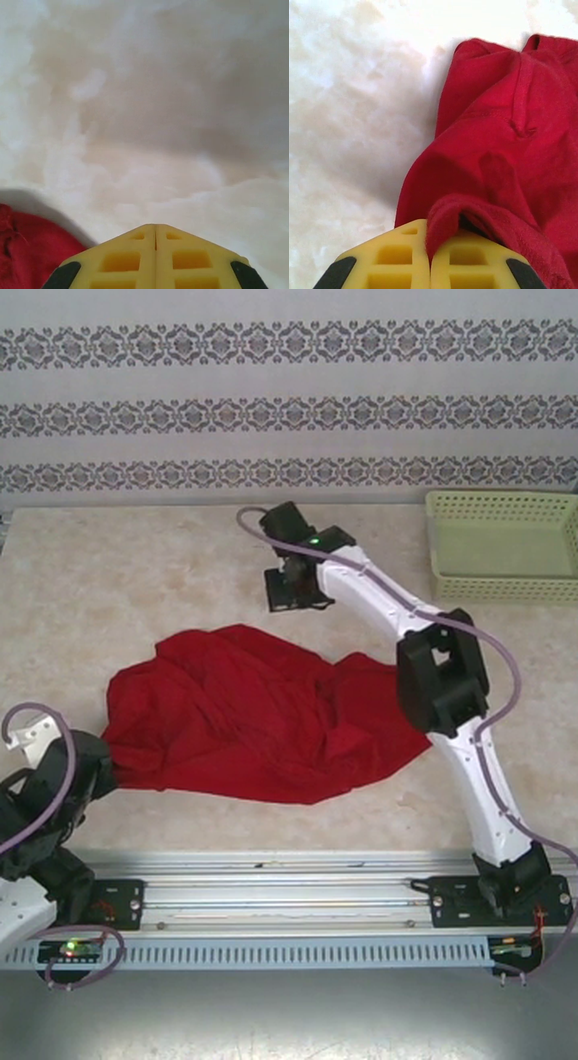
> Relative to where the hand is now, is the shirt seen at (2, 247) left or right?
Left
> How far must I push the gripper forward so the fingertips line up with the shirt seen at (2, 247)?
33 mm
